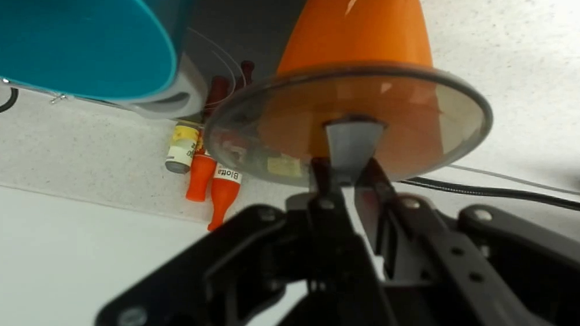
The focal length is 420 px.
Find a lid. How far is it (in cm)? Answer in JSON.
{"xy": [265, 132], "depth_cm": 15.4}
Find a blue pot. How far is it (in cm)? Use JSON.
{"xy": [47, 2], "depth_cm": 18.0}
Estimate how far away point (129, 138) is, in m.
0.495
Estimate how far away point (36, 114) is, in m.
0.482
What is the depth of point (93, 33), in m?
0.181
